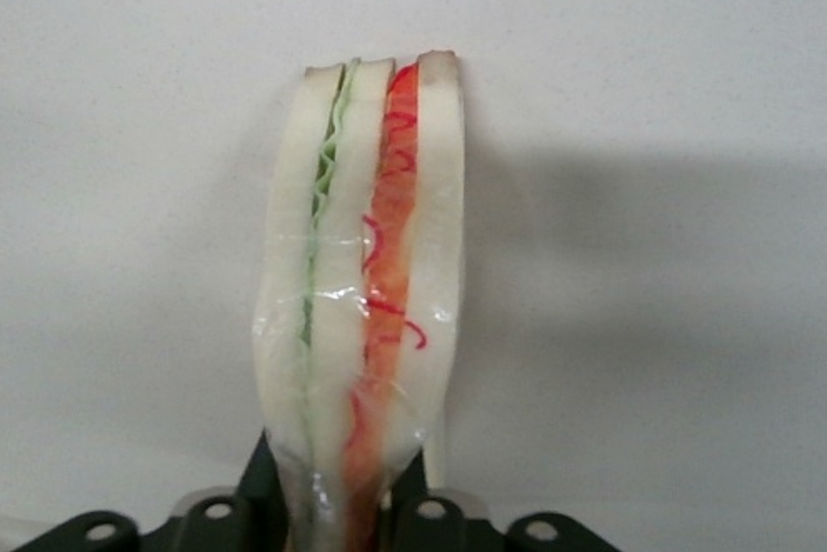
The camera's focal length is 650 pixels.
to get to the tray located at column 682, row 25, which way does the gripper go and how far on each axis Right by 3.7 inches, then up by 4.4 inches, then forward by 1.5 inches
